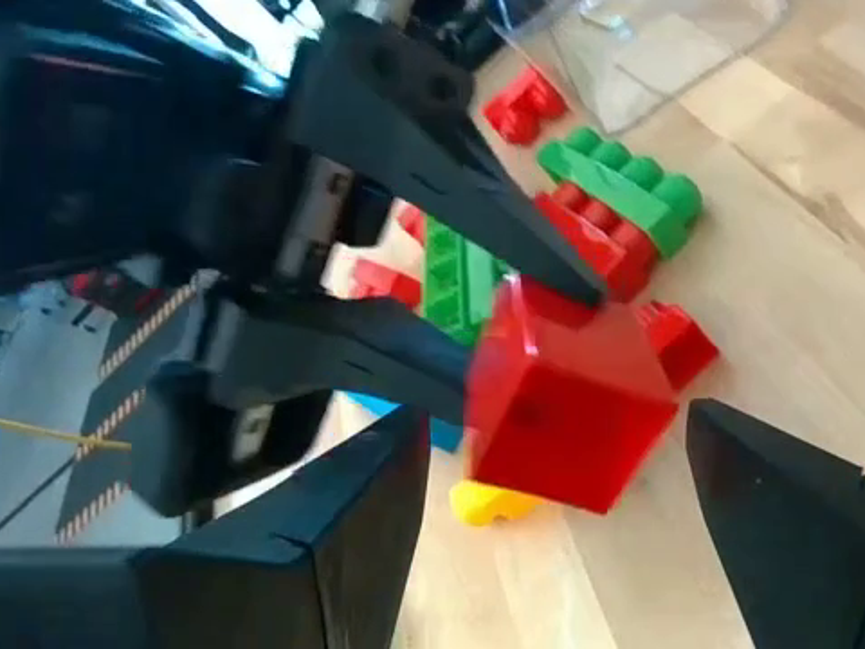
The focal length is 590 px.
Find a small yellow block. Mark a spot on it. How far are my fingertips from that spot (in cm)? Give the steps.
Where the fingertips would meet: pixel (565, 433), depth: about 11.0 cm
Small yellow block: pixel (483, 503), depth: about 30.0 cm
Forward = object depth - fingertip depth = 30.0 - 11.0 = 19.0 cm
Right of the fingertips: about -2.4 cm
Down from the fingertips: about 7.0 cm
Distance = sqrt(forward^2 + right^2 + down^2) = sqrt(19.0^2 + (-2.4)^2 + 7.0^2) = 20.4 cm
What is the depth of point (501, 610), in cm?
29.8
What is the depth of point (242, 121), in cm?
14.0
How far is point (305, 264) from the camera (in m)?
0.162
